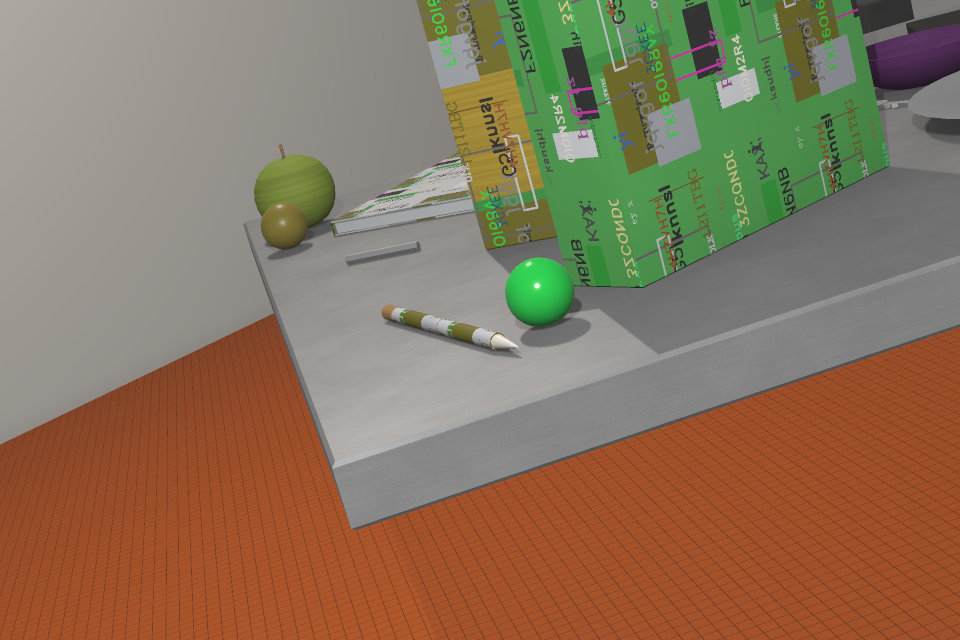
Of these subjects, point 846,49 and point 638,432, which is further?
point 846,49

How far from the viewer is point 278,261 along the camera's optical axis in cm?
104.3

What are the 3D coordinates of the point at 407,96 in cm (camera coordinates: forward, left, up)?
(482.7, 23.7, 72.9)

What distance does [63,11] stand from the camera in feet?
12.894

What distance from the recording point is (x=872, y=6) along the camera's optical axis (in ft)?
8.374

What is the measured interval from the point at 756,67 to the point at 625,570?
1421 mm

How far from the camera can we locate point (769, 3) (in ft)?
2.448

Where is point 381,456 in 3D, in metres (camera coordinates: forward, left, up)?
(0.579, 0.039, -0.053)

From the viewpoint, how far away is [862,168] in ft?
2.606

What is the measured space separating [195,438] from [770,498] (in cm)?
157.1

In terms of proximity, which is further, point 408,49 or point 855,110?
point 408,49

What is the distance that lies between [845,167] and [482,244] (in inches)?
9.04

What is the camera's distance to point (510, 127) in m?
0.854

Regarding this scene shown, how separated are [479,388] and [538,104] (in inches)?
6.47

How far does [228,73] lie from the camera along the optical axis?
4.313 m

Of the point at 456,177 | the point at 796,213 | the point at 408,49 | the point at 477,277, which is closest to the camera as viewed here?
the point at 796,213

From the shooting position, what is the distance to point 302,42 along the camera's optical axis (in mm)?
4515

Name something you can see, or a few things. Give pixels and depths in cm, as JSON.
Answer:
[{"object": "pen", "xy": [448, 328], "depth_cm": 70.3}]
